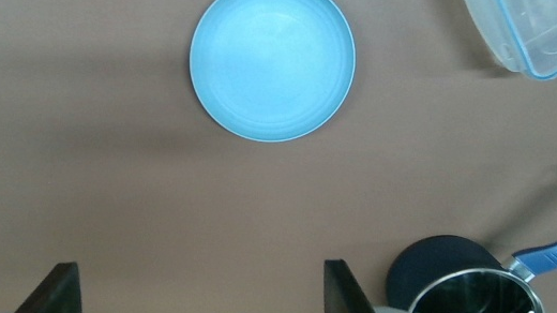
The blue plate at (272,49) closer than 20 cm to the fingertips? Answer yes or no. -> no
